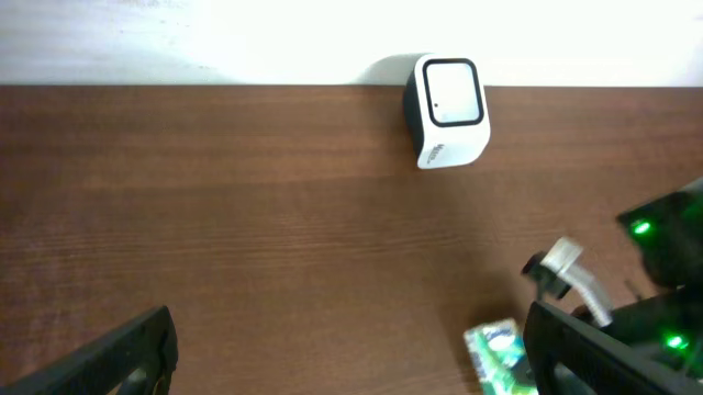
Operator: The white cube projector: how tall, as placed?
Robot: The white cube projector rises 87 mm from the table.
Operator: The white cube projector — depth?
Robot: By my estimate, the white cube projector is 440 mm from the camera.
